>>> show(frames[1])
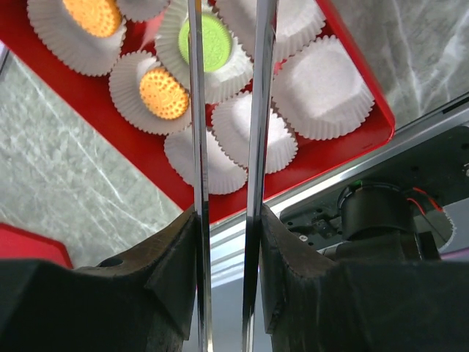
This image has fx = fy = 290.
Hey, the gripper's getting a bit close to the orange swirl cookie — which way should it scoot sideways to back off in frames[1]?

Right.

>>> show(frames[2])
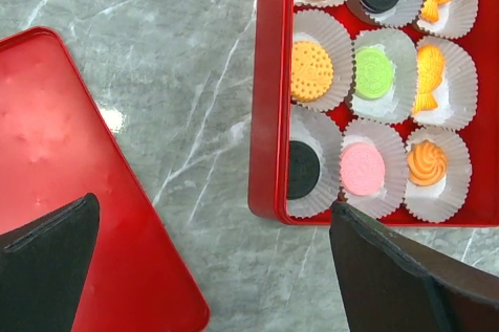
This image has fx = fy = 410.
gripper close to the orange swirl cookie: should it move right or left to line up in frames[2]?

Right.

